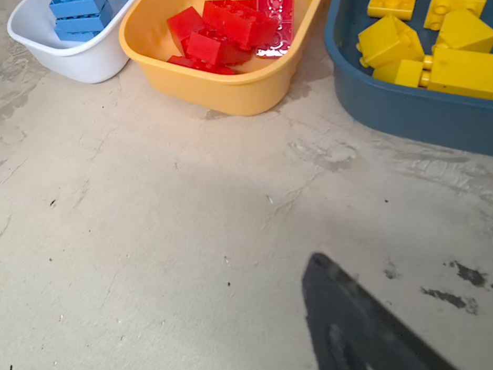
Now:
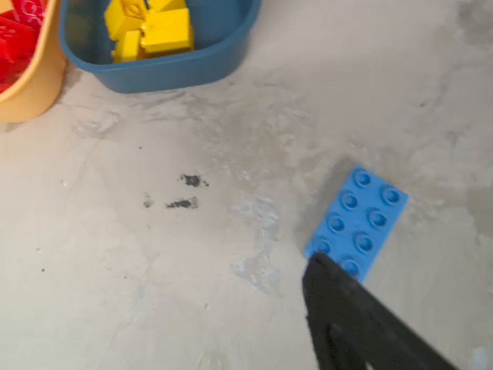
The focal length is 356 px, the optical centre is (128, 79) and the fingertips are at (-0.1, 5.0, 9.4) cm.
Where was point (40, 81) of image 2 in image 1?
[276, 78]
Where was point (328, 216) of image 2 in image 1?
out of view
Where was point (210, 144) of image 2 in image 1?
out of view
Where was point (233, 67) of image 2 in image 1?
out of view
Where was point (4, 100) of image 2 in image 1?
[242, 82]
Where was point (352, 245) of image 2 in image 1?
out of view
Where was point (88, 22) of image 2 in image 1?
[344, 35]
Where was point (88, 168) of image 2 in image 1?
[305, 195]
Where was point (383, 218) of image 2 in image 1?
out of view
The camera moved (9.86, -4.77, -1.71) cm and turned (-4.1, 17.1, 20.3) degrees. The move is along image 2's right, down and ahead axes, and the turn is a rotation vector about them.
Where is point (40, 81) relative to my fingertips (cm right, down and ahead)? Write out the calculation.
Same point in image 1: (276, 78)
Lens distortion: small
Without the rotation = (276, 78) rotated by (4.1, -17.1, -20.3) degrees = (152, 24)
Disparity in x = 152 - 40 = 112 px
Pixels from centre = 152 - 128 = 24 px
Depth = (focal length * move right - pixels from centre * move ahead) / disparity = (356 * 9.86 - 24 * (-1.71)) / 112 = (3510.16 - (-41.04)) / 112 = 3551.2 / 112 = 31.7 cm
Right of the camera = (x - centre x) * depth / focal length = (40 - 128) * 31.7 / 356 = -7.8 cm
Down from the camera = (y - centre y) * depth / focal length = (81 - 79) * 31.7 / 356 = 0.2 cm
From the fingertips = (right, down, depth) - fingertips = (-7.8, 0.2, 31.7) - (-0.1, 5.0, 9.4) = (-7.7, -4.8, 22.3) cm
Would the fingertips close on that exact spot? no
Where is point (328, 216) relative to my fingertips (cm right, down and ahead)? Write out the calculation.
Same point in image 1: out of view, so can't triangulate
Depth ~ 22.0 cm
Right of the camera ~ 12.4 cm
Down from the camera ~ 8.0 cm
From the fingertips = (right, down, depth) - fingertips = (12.4, 8.0, 22.0) - (-0.1, 5.0, 9.4) = (12.5, 3.0, 12.6) cm
Would the fingertips close on that exact spot? no
